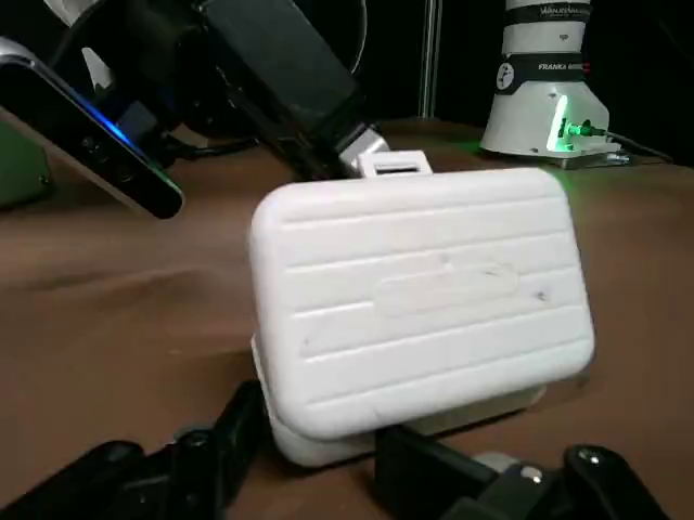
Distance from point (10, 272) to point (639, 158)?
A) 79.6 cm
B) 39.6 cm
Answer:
A)
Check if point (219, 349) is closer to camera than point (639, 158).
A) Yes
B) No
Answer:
A)
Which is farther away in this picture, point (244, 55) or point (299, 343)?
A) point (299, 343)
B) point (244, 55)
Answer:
B)
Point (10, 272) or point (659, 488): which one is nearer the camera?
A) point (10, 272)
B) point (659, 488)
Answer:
B)
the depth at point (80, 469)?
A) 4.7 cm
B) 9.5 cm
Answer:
B)
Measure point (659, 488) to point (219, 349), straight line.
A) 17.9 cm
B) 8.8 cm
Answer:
A)
